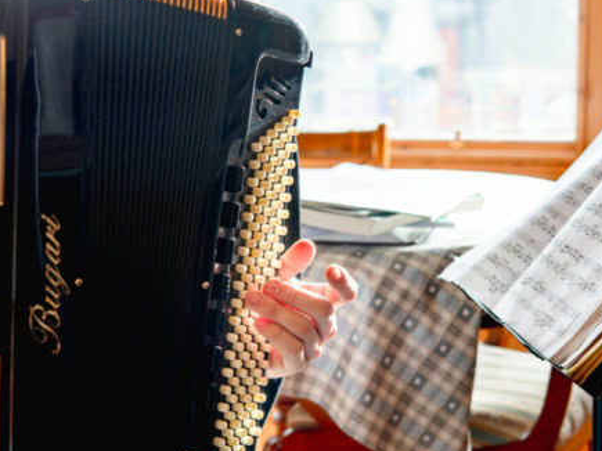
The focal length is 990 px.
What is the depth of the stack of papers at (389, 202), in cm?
148.8
